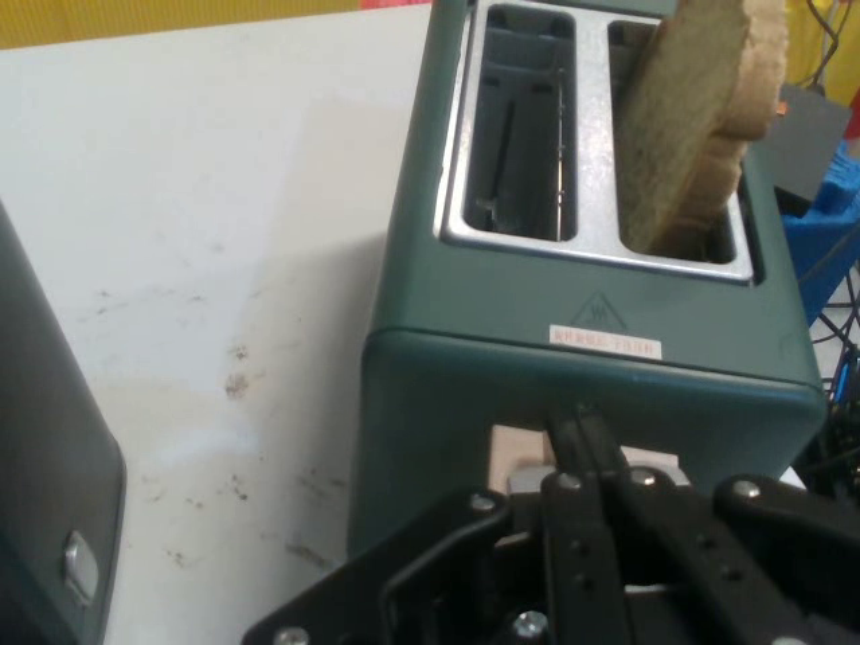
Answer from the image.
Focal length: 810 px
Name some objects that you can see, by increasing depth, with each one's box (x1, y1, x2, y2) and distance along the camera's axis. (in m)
- dark green appliance: [349, 0, 825, 554]; 0.231 m
- dark green appliance: [0, 204, 125, 645]; 0.272 m
- bread slice: [615, 0, 787, 258]; 0.276 m
- blue plastic bin: [782, 144, 860, 325]; 0.933 m

